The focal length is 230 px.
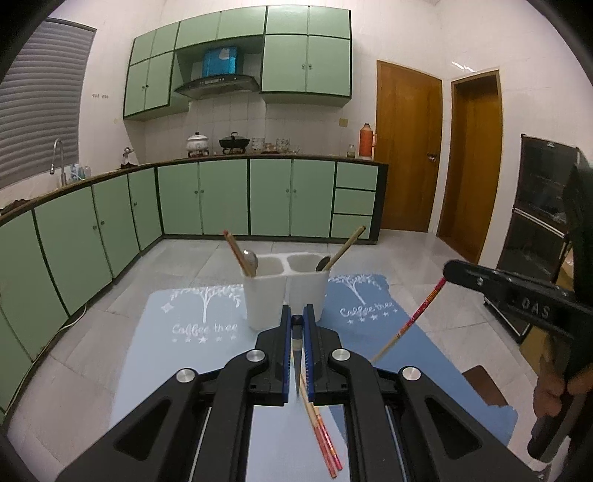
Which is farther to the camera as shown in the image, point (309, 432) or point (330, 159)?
point (330, 159)

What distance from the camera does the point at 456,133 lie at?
1.93 meters

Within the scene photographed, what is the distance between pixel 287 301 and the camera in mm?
394

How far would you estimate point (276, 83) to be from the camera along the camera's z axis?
5.120 ft

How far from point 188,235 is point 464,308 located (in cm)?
245.8

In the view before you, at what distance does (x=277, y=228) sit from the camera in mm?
2051

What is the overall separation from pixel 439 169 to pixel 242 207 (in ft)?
7.75

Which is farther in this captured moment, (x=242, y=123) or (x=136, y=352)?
(x=242, y=123)

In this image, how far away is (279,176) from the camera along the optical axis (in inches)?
72.52

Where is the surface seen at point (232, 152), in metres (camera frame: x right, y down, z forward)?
(-0.616, -0.959, 1.991)

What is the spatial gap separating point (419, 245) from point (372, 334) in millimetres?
2182

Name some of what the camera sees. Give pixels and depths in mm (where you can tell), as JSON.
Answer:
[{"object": "white two-compartment holder", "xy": [285, 286], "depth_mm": 374}, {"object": "dark-tipped chopstick", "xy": [297, 345]}, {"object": "blue mat", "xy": [193, 334], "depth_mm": 378}]

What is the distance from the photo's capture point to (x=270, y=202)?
76.48 inches

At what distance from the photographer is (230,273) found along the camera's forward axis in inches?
61.65

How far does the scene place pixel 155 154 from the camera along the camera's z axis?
218.1cm

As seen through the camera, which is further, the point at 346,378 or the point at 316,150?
the point at 316,150

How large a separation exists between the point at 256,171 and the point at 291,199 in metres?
0.39

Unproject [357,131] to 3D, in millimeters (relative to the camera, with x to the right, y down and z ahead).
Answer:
(653, -1295, 2142)
